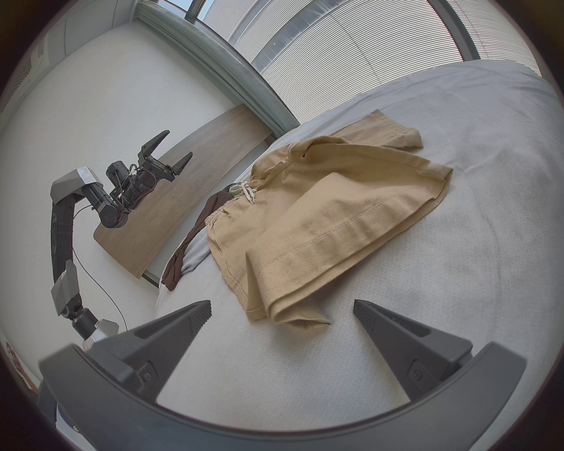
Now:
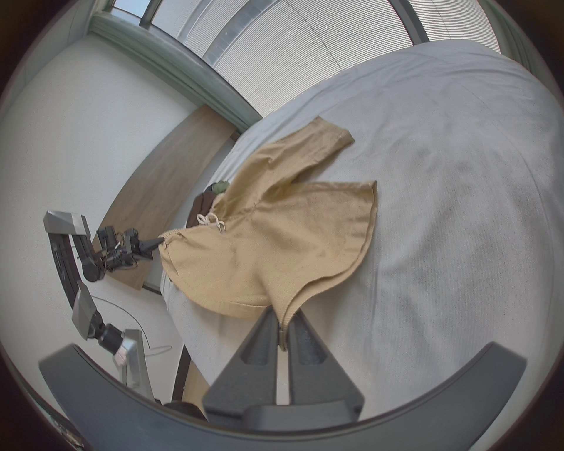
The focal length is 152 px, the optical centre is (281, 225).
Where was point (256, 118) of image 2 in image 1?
[294, 125]
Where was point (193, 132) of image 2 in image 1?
[226, 130]
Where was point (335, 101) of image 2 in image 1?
[388, 103]
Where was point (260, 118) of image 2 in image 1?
[298, 125]
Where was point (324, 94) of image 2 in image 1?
[373, 99]
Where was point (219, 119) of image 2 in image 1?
[256, 121]
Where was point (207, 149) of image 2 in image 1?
[238, 149]
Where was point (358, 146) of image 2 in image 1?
[437, 150]
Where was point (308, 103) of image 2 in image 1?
[353, 108]
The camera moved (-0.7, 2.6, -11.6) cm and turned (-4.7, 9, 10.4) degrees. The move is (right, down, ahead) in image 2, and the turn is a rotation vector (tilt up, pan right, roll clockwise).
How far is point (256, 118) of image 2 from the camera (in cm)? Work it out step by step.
In image 1: (294, 125)
Lens distortion: too large to triangulate
Depth ≈ 115.6 cm
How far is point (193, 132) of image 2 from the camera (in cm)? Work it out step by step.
In image 1: (226, 130)
Lens distortion: too large to triangulate
Depth ≈ 99.5 cm
